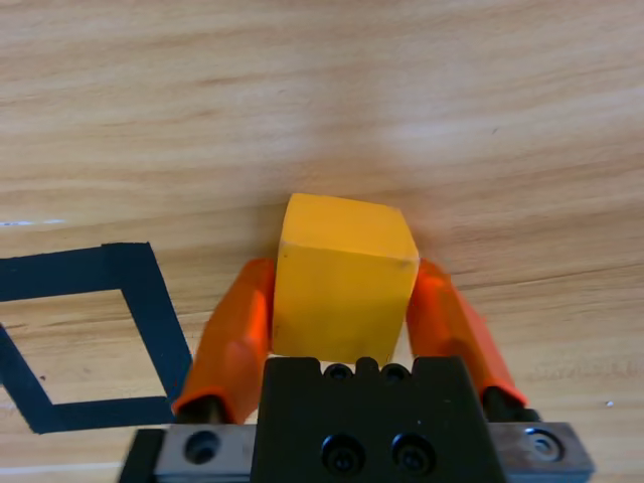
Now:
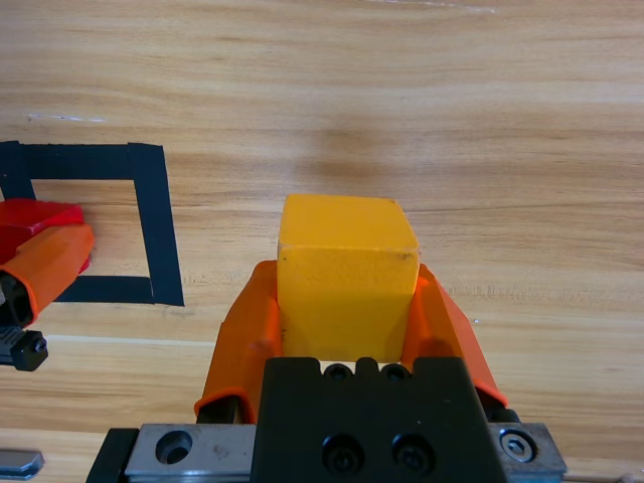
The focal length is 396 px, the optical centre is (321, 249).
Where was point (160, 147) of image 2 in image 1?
[146, 244]
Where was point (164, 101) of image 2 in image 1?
[139, 183]
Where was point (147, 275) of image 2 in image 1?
[161, 394]
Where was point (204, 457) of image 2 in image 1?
moved
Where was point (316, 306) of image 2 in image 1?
moved
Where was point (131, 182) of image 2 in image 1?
[117, 292]
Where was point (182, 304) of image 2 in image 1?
hidden
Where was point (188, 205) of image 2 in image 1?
[200, 311]
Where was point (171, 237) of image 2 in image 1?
[184, 350]
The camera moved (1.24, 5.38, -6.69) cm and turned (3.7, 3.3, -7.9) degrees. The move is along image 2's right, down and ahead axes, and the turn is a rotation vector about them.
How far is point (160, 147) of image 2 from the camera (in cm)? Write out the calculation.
Match in image 1: (146, 244)
Lens distortion: small
Without the rotation = (146, 244) rotated by (-3.7, -3.3, 7.9) degrees = (119, 243)
Disparity in y = 243 - 147 = 96 px
Pixels from centre = 243 - 249 = -6 px
Depth = (focal length * move down - pixels from centre * move ahead) / disparity = (396 * 5.38 - (-6) * (-6.69)) / 96 = (2130.48 - 40.14) / 96 = 2090.34 / 96 = 21.8 cm
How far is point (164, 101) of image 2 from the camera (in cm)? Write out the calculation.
Match in image 1: (139, 183)
Lens distortion: small
Without the rotation = (139, 183) rotated by (-3.7, -3.3, 7.9) degrees = (122, 181)
Disparity in y = 181 - 101 = 80 px
Pixels from centre = 181 - 249 = -68 px
Depth = (focal length * move down - pixels from centre * move ahead) / disparity = (396 * 5.38 - (-68) * (-6.69)) / 80 = (2130.48 - 454.92) / 80 = 1675.56 / 80 = 20.9 cm
